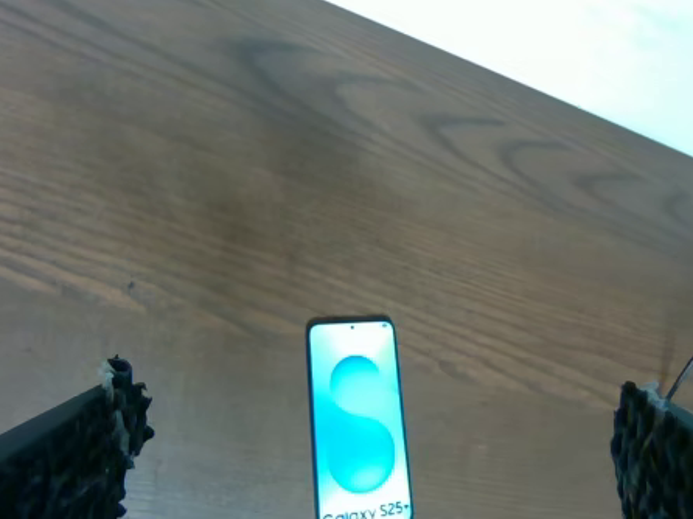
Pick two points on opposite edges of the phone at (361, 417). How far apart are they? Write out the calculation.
Actual span: about 7.5 cm
Edges: (310, 420), (403, 415)
Span in pixels = sqrt((403 - 310)^2 + (420 - 415)^2) = 93 px
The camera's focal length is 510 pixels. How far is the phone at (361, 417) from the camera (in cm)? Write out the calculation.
Distance = focal length * actual span / span in pixels = 510 * 7.5 / 93 = 41.1 cm
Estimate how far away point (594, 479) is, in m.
0.464
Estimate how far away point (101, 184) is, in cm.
38.6
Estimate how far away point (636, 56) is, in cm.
53.5
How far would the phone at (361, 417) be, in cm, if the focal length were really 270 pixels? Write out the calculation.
Distance = focal length * actual span / span in pixels = 270 * 7.5 / 93 = 21.8 cm
